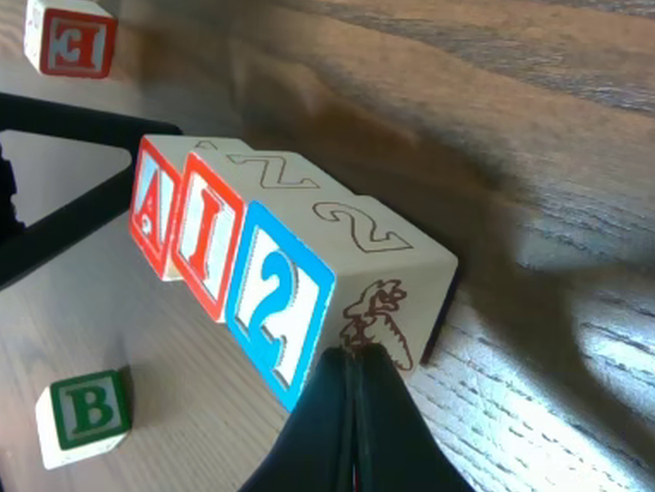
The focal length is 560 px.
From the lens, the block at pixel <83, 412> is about 0.238 m away.
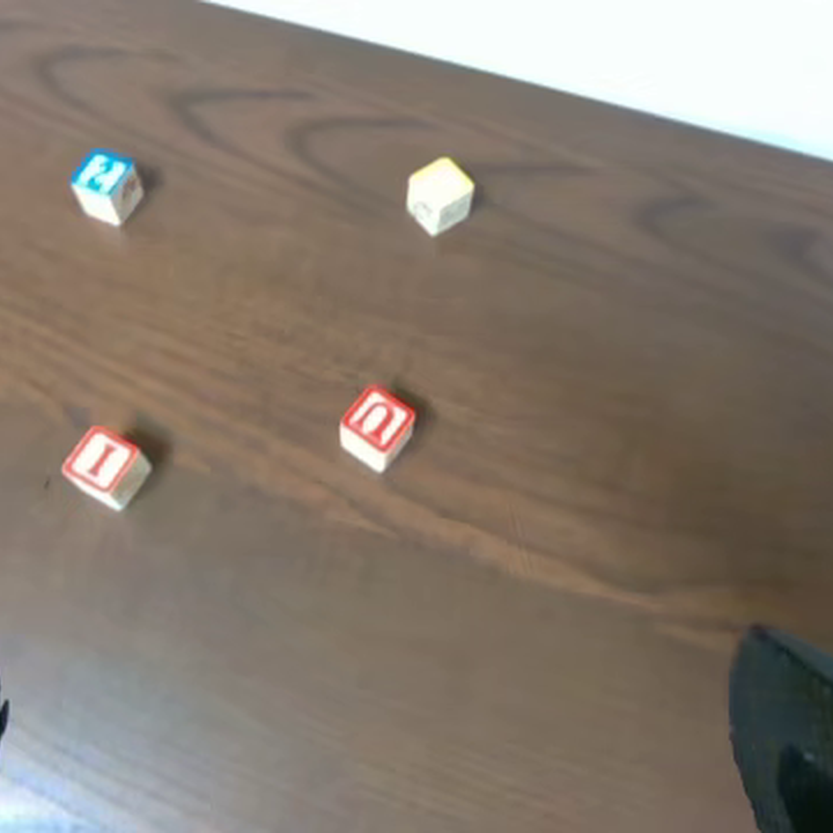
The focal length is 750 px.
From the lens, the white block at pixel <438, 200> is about 0.463 m away.
